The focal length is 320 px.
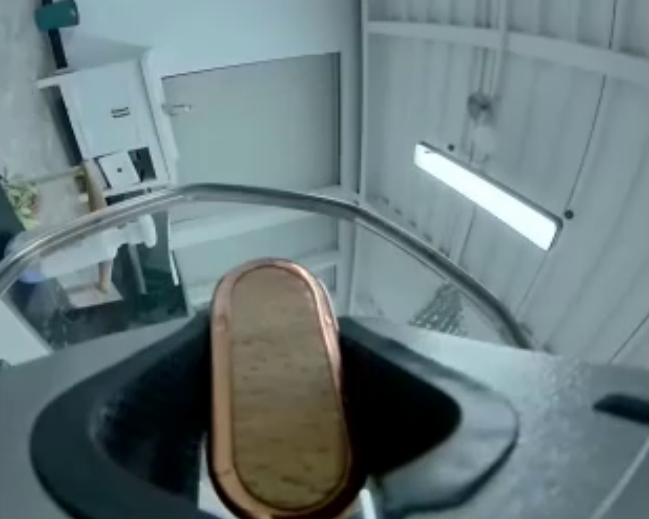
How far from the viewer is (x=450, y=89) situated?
7.059 feet

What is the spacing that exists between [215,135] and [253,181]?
2.256ft

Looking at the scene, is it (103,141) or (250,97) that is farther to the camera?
(250,97)

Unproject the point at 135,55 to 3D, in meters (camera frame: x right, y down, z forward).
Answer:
(-1.389, -1.451, 1.723)

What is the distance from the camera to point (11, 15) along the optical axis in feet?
3.064

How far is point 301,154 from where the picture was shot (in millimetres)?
3283

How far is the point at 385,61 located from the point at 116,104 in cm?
242.5

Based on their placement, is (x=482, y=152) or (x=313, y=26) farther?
(x=313, y=26)

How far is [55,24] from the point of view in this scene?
4.277ft

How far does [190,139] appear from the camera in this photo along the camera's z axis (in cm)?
261.5

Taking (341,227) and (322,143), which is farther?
(341,227)

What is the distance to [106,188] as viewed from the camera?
203.1 cm

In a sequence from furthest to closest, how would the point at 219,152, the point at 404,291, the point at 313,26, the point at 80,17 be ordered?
1. the point at 404,291
2. the point at 219,152
3. the point at 313,26
4. the point at 80,17

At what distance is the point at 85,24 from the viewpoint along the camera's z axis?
1.507 metres

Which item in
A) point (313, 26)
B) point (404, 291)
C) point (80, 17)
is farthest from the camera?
point (404, 291)

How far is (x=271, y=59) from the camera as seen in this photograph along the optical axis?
2439 millimetres

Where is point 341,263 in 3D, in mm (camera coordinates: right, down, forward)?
(239, 63, 4621)

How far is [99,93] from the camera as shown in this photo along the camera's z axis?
1.587 m

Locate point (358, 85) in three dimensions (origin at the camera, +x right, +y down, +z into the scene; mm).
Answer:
(404, -1787, 2969)

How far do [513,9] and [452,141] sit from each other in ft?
3.620

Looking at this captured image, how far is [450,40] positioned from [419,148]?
811 mm

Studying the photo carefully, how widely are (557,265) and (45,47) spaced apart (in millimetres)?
3926

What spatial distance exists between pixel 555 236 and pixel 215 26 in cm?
279.8
